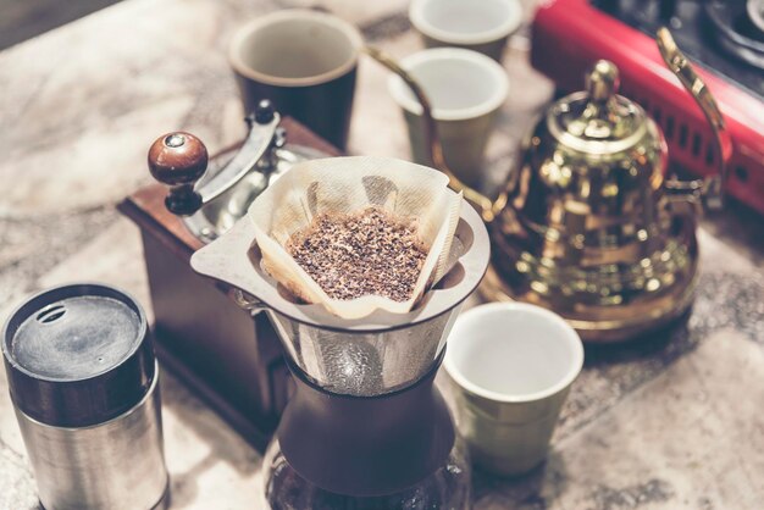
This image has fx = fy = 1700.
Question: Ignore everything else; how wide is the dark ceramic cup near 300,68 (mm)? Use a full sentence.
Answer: The true width of the dark ceramic cup near 300,68 is 86 mm.

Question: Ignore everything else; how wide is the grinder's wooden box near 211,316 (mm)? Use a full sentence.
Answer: Side to side, the width of the grinder's wooden box near 211,316 is about 149 mm.

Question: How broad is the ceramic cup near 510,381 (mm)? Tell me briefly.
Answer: In reality, the ceramic cup near 510,381 is 69 mm wide.

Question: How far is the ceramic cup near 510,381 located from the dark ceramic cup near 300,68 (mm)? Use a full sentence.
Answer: In the real scene, the ceramic cup near 510,381 and the dark ceramic cup near 300,68 are separated by 288 mm, point to point.

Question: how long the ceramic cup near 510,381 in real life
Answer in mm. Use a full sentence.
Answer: The longest side of the ceramic cup near 510,381 is approximately 99 mm.

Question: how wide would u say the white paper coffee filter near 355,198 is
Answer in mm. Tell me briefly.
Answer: The white paper coffee filter near 355,198 measures 100 mm across.

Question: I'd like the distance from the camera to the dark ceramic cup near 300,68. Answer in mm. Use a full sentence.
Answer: Along the camera's viewing axis, the dark ceramic cup near 300,68 is 1163 mm out.

